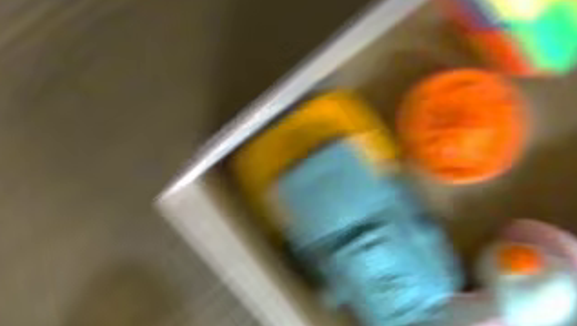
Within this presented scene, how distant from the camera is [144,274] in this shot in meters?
0.303

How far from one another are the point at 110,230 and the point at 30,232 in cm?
4.1

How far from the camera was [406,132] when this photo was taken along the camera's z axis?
0.290 meters

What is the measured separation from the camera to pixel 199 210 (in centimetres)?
19.8

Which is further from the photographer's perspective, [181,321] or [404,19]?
[181,321]

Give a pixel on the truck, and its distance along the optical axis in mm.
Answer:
(361,232), 228 mm

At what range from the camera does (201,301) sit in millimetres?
306

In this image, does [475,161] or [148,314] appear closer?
[475,161]

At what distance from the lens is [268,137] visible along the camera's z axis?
264 millimetres

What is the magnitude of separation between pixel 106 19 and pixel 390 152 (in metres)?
0.150

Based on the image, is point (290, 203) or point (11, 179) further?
point (11, 179)

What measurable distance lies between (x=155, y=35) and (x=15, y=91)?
0.074m

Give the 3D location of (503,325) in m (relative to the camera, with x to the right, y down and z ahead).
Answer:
(0.098, 0.074, 0.266)

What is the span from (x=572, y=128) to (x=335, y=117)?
0.410 ft

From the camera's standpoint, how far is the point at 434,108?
27.7 centimetres

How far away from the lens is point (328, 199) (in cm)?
22.7

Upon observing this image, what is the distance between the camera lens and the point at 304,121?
260mm

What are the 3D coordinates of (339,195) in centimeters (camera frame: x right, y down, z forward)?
(1.9, 1.3, 22.7)
